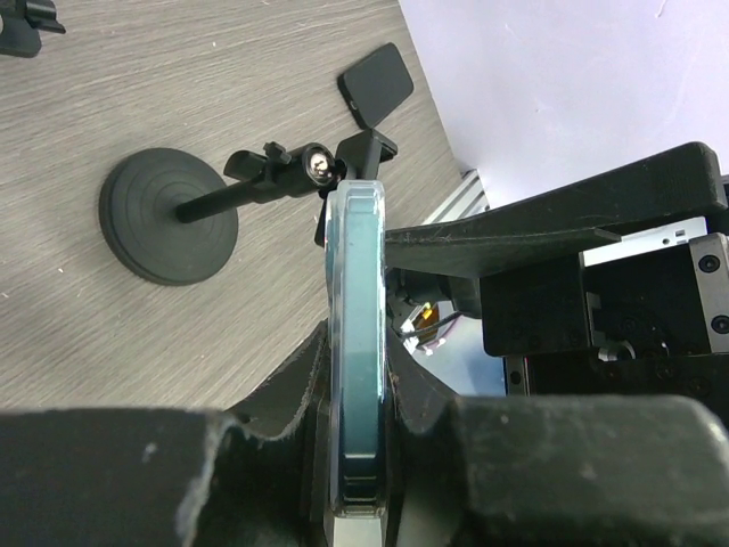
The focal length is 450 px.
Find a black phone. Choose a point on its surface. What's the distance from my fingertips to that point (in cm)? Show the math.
Where the fingertips would meet: at (355, 330), depth ≈ 14.9 cm
Black phone: at (376, 84), depth ≈ 58.6 cm
Ahead = object depth - fingertip depth = 58.6 - 14.9 = 43.7 cm
Right of the fingertips ≈ 1.8 cm
Down from the fingertips ≈ -27.0 cm
Total distance = sqrt(ahead^2 + right^2 + down^2) = sqrt(43.7^2 + 1.8^2 + (-27.0)^2) = 51.4 cm
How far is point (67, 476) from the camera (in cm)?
3.0
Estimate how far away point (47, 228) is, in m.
0.30
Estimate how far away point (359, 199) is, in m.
0.10
